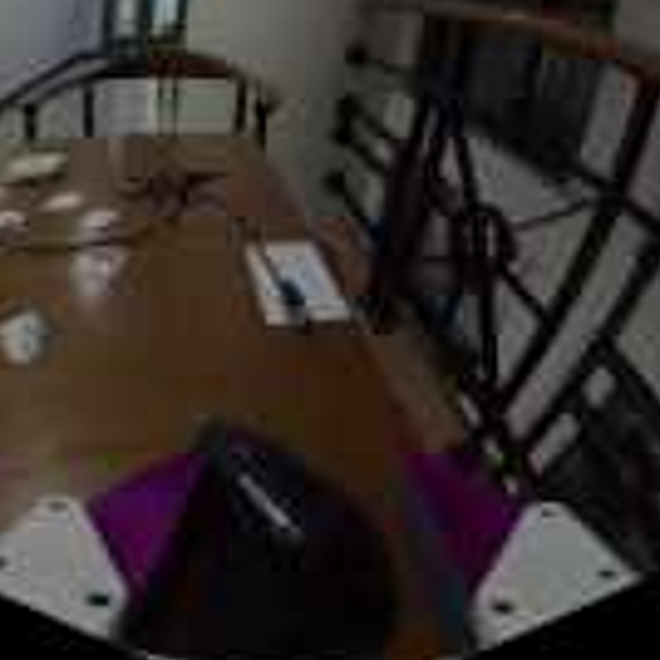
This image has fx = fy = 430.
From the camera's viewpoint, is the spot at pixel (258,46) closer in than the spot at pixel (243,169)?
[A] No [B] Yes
[A]
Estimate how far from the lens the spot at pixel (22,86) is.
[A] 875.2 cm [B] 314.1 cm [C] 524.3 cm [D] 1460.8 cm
[B]
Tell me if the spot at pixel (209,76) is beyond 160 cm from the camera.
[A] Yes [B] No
[B]
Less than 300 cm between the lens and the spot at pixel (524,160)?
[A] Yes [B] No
[B]
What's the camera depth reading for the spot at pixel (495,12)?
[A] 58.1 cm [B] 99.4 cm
[A]
